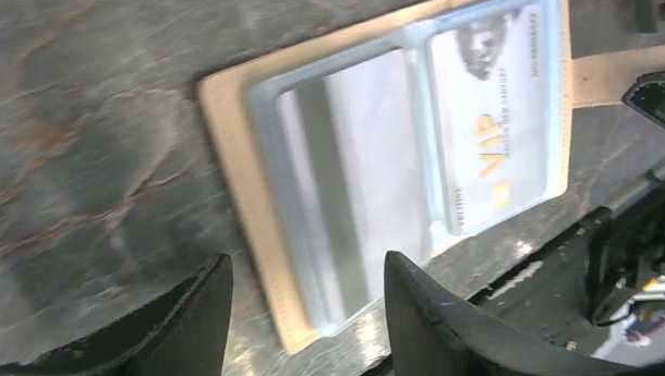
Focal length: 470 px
the grey striped card seen at (x=349, y=171)/the VIP card seen at (x=497, y=128) farther from lens: VIP card
range to the point at (x=433, y=82) (cm): 17.4
the VIP card seen at (x=497, y=128) to the point at (x=359, y=63) dist (cm): 7.5
the point at (x=217, y=179) distance from viewpoint (cm): 14.2
the point at (x=359, y=63) camera distance (cm): 15.3
the point at (x=618, y=230) z-depth (cm): 30.5
